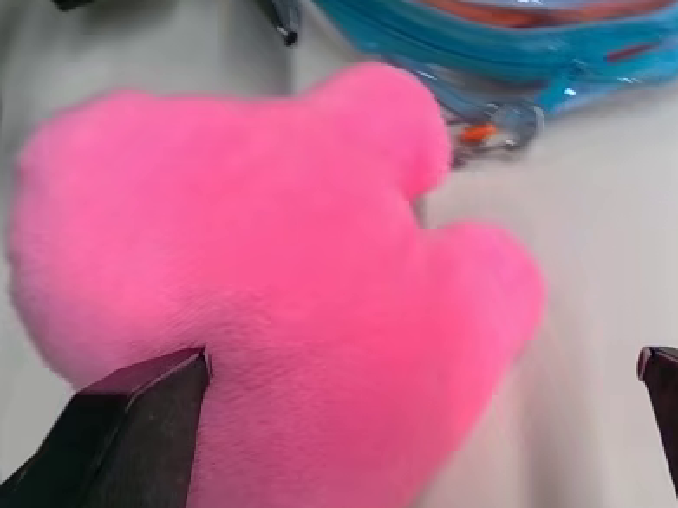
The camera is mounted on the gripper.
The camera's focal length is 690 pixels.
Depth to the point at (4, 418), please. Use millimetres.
191mm
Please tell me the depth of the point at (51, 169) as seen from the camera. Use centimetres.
11.3cm
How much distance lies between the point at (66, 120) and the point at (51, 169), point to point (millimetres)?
10mm
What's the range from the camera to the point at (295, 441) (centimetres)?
11.2cm
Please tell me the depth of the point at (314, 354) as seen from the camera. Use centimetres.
11.1cm
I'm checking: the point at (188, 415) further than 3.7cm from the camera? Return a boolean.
True
